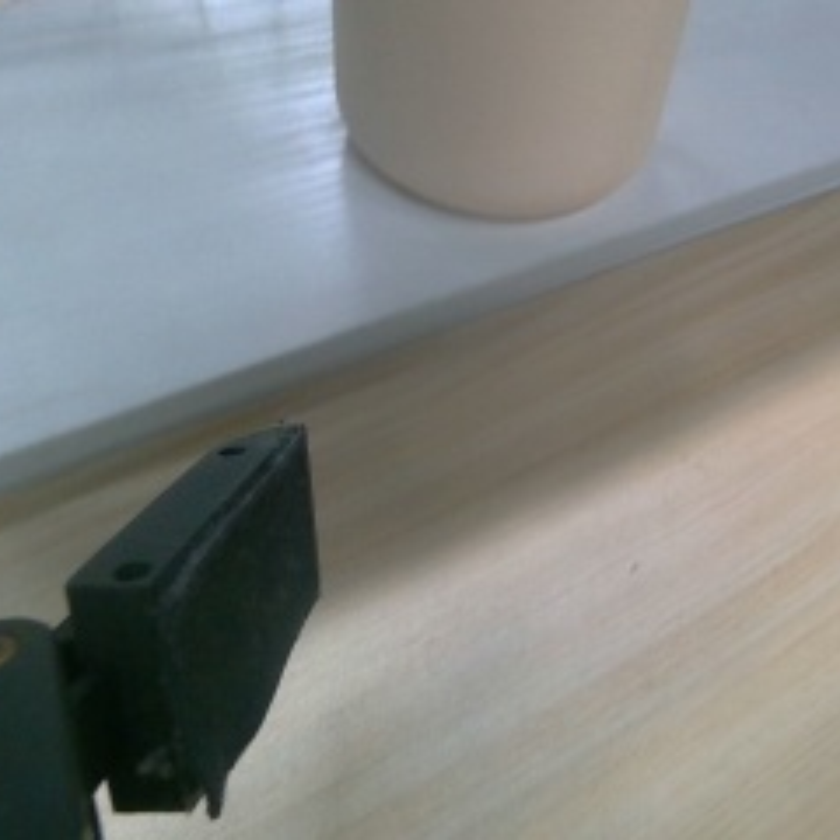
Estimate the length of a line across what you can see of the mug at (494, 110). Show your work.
True size ≈ 7.9 cm
Opposite edges: (341, 110), (659, 110)
Size in the image = 659 − 341 = 318 px
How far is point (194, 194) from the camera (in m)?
0.184
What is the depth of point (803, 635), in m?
0.157
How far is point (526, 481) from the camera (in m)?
0.168
